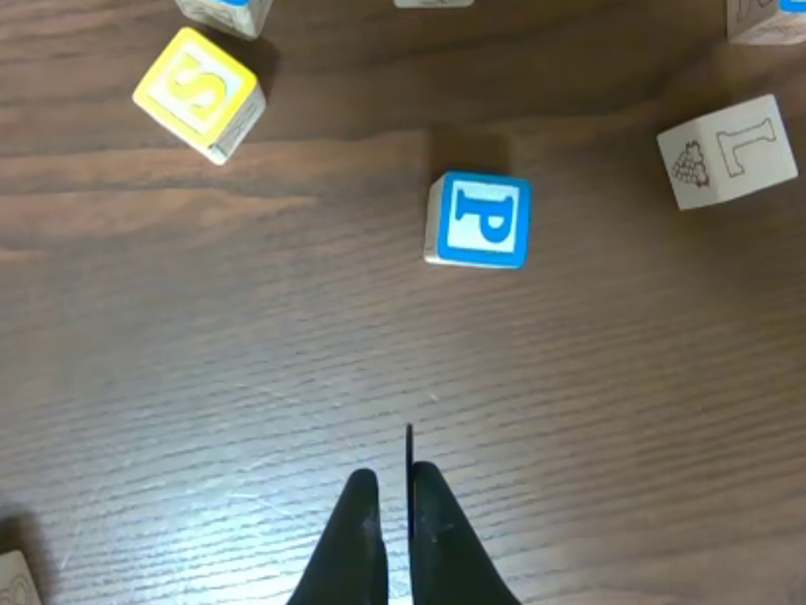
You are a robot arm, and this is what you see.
[request] How wide does the hand have to open to take the blue-edged cube located at (479, 203)? A rough figure will do. Reply in plain English.
[reply] Side to side, the width of the blue-edged cube located at (479, 203) is about 34 millimeters.
[request] For this image, determine the depth of the blue-edged cube located at (479, 203). A rough figure will do. Reply in plain English.
[reply] The blue-edged cube located at (479, 203) sits 209 millimeters from the camera.
